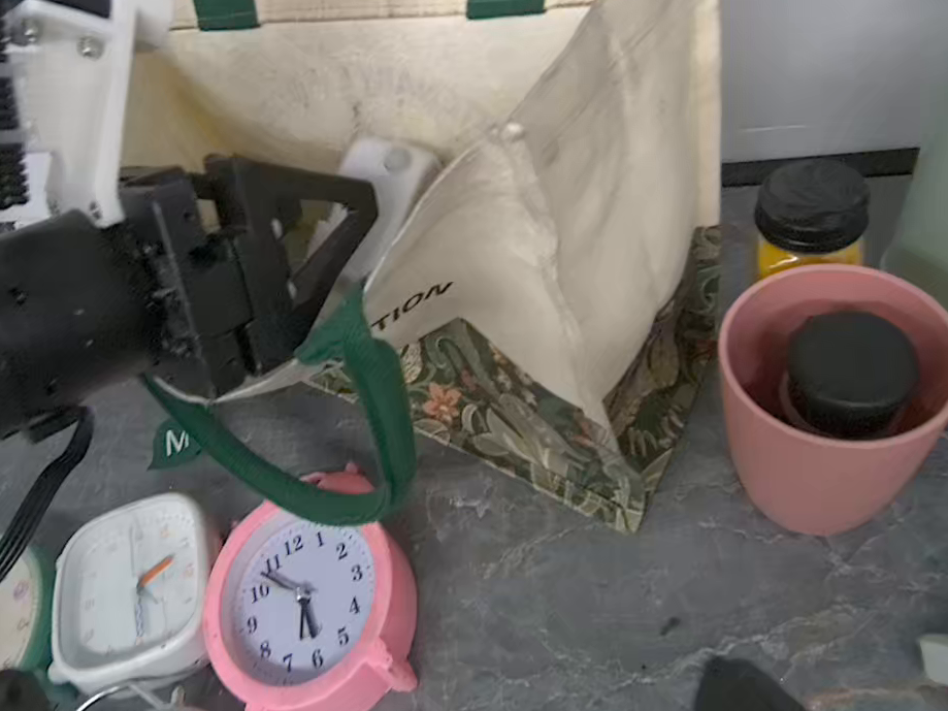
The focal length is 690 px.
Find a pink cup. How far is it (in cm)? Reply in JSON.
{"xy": [826, 481], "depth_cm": 26.3}
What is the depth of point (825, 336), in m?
0.259
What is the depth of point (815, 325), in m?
0.263
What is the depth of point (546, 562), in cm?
35.3
